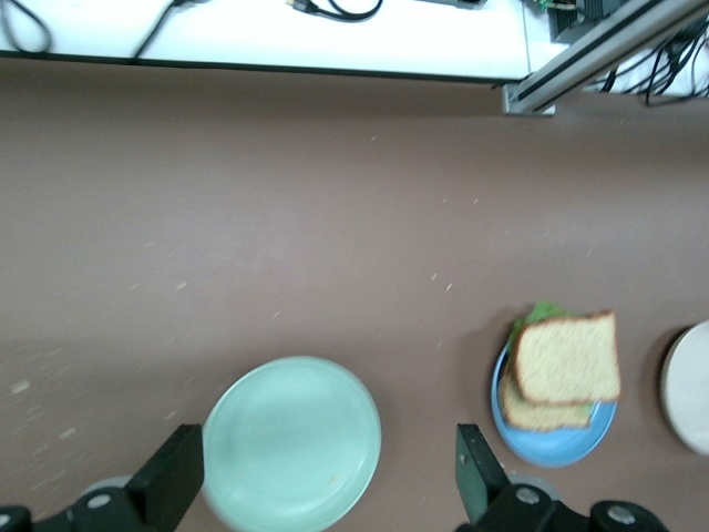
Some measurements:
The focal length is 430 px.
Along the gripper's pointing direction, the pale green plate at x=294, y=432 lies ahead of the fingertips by 32.2 cm.
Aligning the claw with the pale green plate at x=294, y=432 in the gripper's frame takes 6.5 cm to the left and 15.5 cm down.
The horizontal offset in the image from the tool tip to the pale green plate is 6.5 cm to the left.
